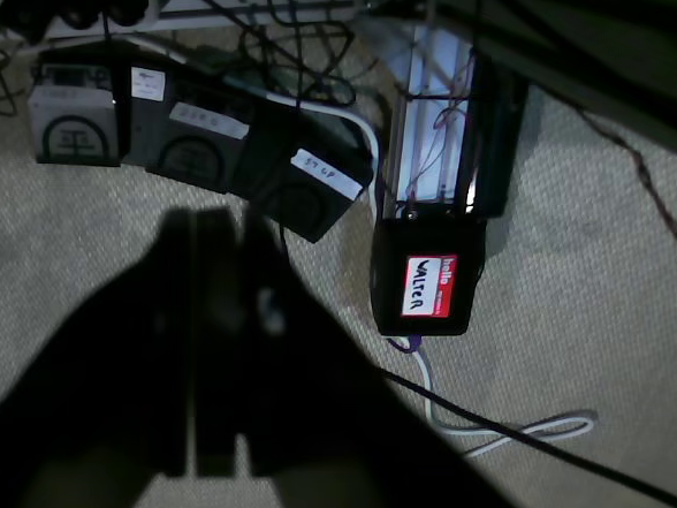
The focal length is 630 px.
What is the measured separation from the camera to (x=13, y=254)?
1.116 feet

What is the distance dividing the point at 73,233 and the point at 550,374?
328 millimetres

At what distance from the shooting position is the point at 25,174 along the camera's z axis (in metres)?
0.320

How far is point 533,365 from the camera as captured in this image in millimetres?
452

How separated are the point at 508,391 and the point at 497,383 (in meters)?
0.011

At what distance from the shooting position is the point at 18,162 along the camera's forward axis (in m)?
0.317

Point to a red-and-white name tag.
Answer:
(426,285)

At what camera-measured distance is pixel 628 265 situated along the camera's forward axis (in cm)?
42.5

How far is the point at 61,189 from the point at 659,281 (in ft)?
1.198

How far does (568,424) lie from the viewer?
0.482m

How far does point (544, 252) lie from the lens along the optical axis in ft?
1.361

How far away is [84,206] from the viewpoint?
0.333 m

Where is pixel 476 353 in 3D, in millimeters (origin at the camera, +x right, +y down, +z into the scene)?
(88, 67, 445)

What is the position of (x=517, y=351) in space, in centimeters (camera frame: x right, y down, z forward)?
(11.5, 6.6, 44.8)

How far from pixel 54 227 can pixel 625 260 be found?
343 millimetres
